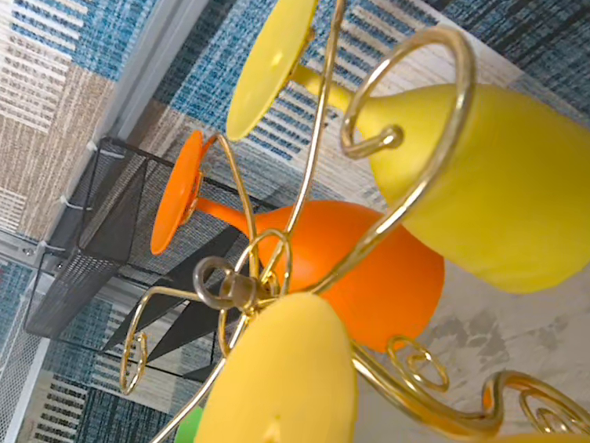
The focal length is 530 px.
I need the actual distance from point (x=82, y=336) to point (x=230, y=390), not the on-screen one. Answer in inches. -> It comes to 29.6 inches.
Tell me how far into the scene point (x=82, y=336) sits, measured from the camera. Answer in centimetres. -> About 82.1 centimetres.
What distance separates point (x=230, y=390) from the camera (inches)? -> Depth: 6.3 inches.
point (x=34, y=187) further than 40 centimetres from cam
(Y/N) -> Y
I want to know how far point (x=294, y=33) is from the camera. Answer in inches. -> I'd estimate 9.1 inches.
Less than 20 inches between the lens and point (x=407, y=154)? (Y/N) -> Y
